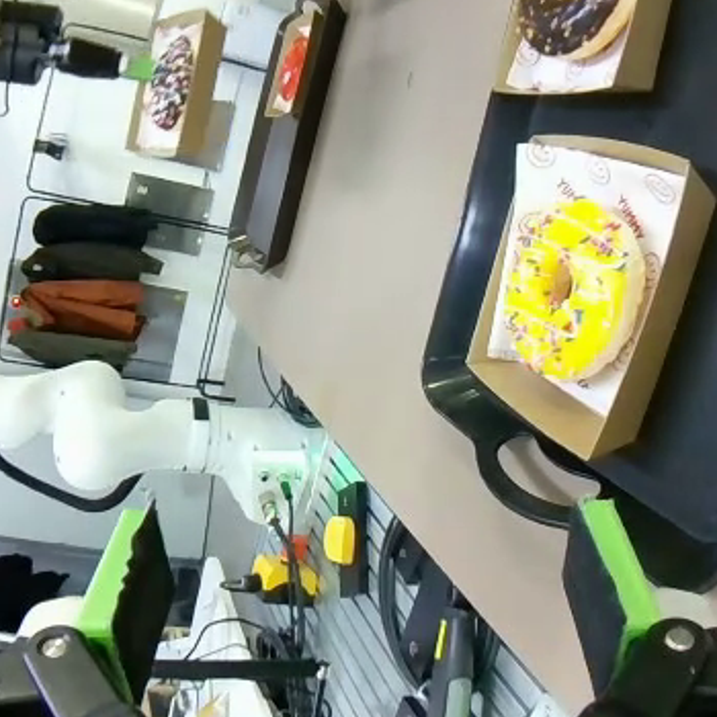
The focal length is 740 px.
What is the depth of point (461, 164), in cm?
56.8
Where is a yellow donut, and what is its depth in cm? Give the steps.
Position in the image: (574, 296)
Endpoints: (557, 377), (591, 202)
Size in pixels = √((591 − 557)² + (377 − 202)²) = 178 px
Physical size ≈ 9.1 cm
Depth = focal length × physical size / size in pixels = 740 × 9.1 / 178 = 37.8 cm
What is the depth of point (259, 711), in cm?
101.0
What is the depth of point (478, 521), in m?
0.468
